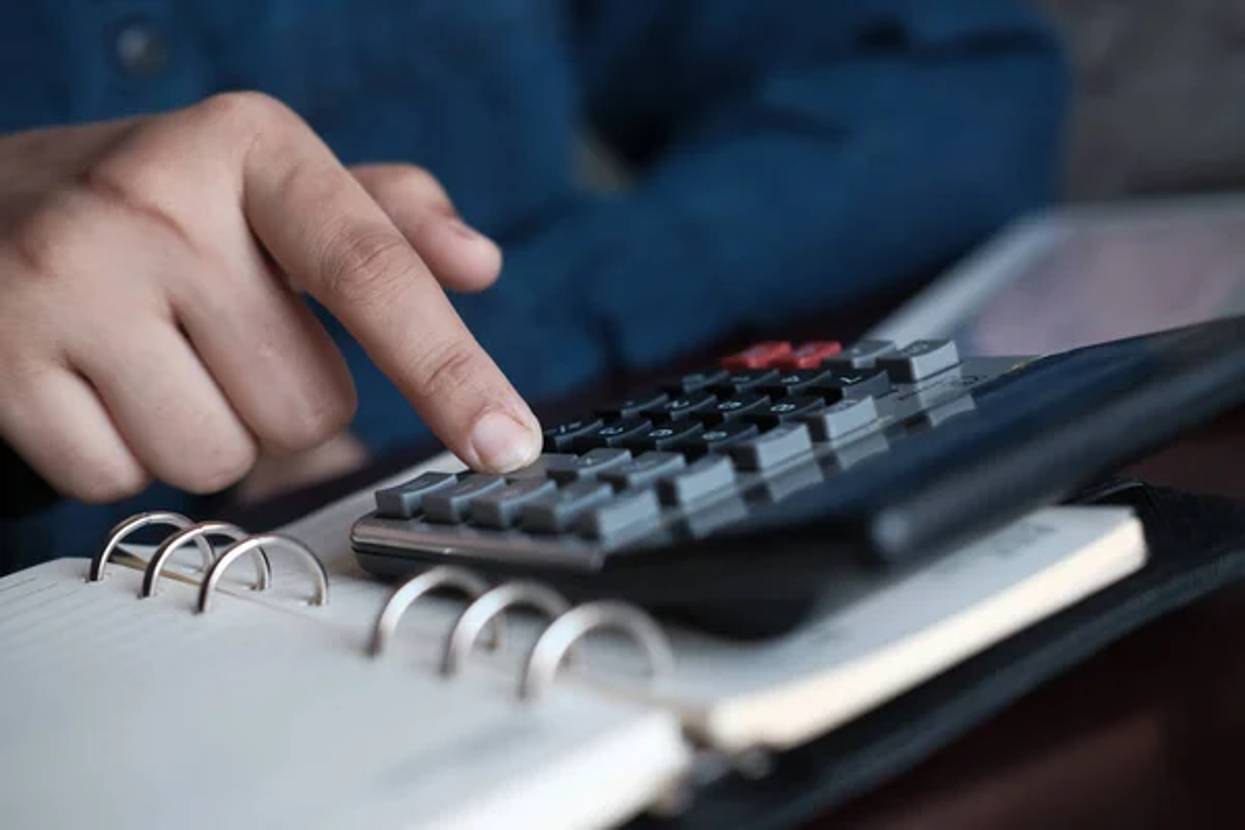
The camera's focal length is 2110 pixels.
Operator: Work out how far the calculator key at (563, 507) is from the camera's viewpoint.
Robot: The depth is 31 cm.
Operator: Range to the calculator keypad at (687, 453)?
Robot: Roughly 33 cm from the viewpoint.
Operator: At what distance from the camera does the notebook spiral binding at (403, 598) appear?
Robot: Looks like 29 cm.
